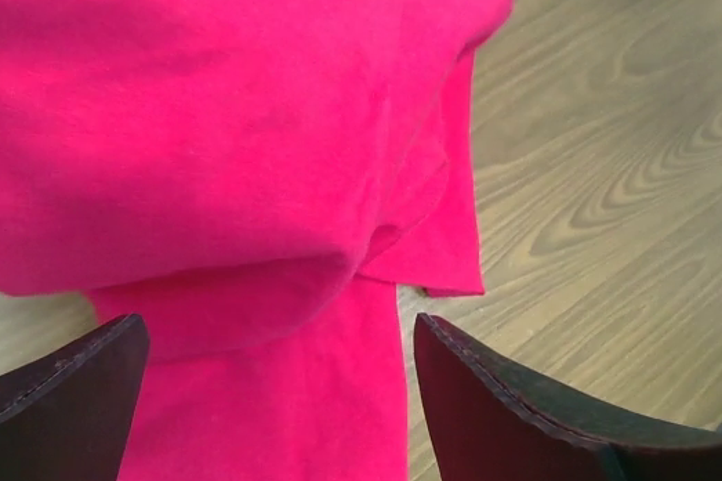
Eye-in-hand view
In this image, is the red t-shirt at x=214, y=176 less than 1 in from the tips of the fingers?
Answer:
Nope.
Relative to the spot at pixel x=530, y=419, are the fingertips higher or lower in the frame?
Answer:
Higher.
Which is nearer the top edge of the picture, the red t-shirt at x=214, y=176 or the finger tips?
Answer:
The red t-shirt at x=214, y=176.
